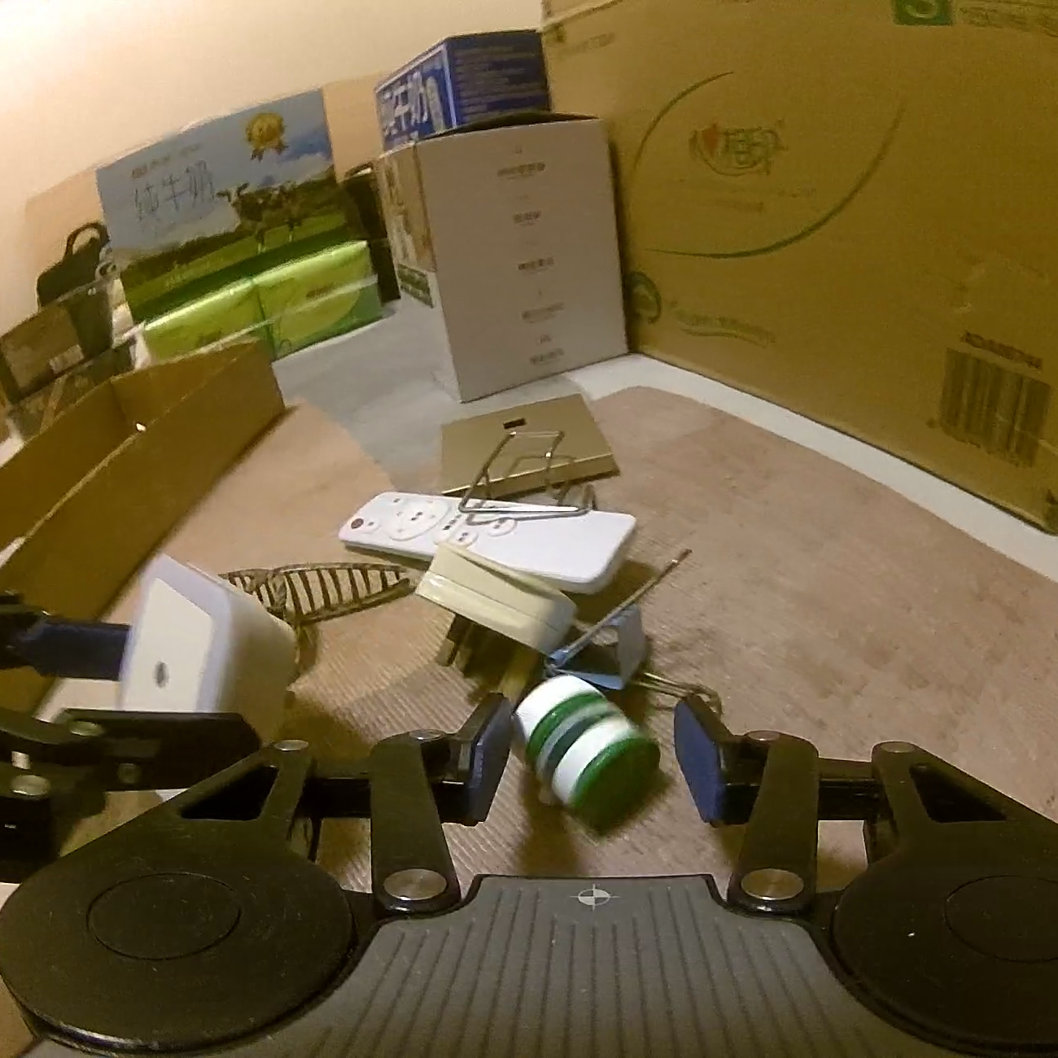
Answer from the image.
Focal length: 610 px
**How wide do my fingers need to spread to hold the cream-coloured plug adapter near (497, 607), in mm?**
19 mm

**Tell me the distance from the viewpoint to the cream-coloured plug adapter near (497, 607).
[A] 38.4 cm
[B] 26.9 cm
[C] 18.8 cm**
C

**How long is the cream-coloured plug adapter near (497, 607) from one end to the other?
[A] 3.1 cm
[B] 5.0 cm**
B

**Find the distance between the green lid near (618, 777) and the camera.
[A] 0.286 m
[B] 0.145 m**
B

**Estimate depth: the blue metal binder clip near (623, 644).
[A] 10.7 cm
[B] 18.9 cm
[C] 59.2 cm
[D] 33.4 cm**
B

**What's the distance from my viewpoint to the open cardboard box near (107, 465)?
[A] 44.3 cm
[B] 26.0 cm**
B

